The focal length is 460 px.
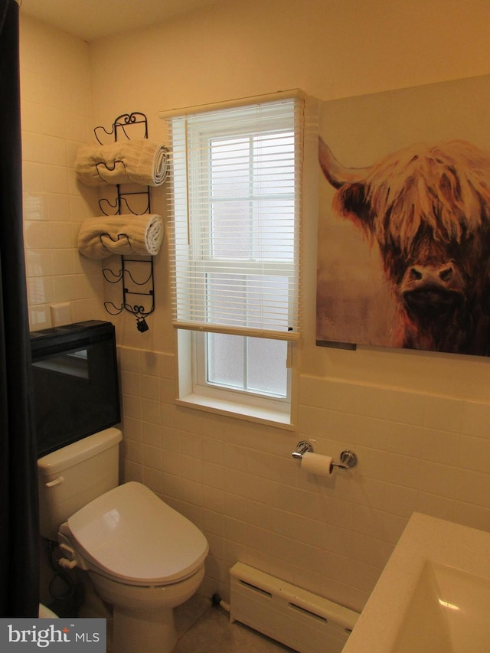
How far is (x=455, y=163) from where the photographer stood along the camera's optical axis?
1336mm

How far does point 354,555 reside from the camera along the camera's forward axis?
1721mm

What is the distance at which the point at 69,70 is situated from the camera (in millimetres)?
1956

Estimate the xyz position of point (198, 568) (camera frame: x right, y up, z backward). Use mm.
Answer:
(-170, -890, -1683)

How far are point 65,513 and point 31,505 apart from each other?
33cm

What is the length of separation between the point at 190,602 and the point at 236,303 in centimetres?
138

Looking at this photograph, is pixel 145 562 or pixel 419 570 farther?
pixel 145 562

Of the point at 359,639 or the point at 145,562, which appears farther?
the point at 145,562

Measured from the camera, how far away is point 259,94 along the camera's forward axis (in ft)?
5.39

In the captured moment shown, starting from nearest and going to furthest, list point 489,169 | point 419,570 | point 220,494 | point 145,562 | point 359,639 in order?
1. point 359,639
2. point 419,570
3. point 489,169
4. point 145,562
5. point 220,494

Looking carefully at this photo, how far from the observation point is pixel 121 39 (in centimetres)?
192

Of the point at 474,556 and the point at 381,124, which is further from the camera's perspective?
the point at 381,124

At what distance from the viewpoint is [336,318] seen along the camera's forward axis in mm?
1594

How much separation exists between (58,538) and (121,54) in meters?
2.01

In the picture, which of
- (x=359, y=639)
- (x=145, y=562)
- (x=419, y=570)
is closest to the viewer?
(x=359, y=639)

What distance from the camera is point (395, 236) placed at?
1.45 meters

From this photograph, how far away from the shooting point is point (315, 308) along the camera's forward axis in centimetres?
166

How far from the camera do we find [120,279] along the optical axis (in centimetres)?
213

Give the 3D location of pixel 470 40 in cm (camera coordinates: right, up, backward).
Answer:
(64, 81, -130)

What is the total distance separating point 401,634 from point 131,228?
5.26 ft

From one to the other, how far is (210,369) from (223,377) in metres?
0.08

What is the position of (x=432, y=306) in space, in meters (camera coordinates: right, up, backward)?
(0.59, 0.06, -1.43)

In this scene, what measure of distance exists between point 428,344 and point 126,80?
162cm
